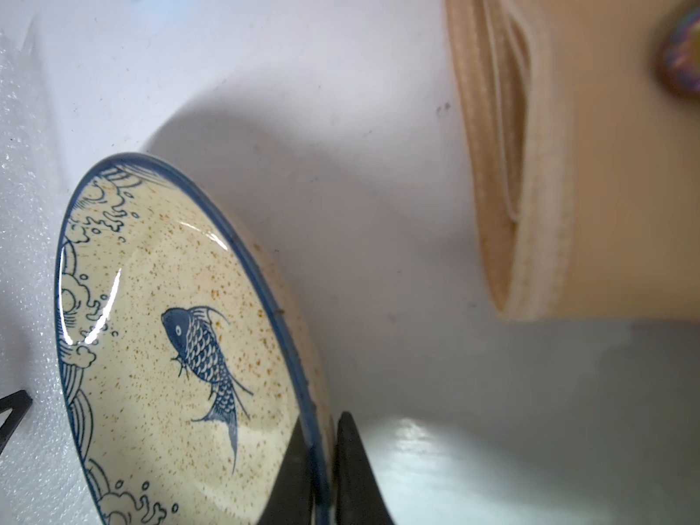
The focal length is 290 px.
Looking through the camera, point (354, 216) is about 101 mm away.
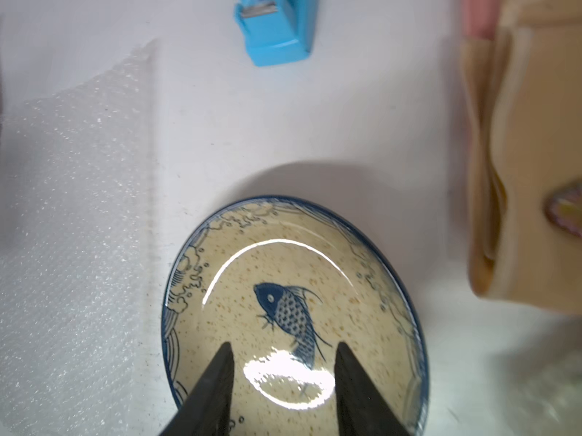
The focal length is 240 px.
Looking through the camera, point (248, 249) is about 187 mm away.
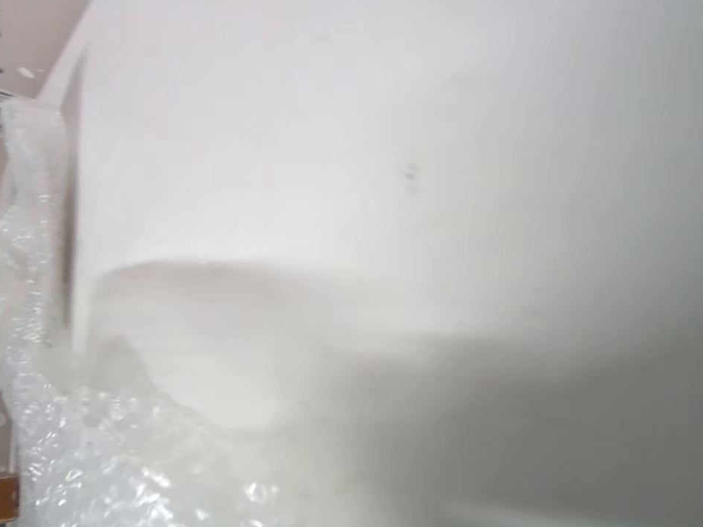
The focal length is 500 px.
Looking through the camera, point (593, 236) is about 83 mm away.
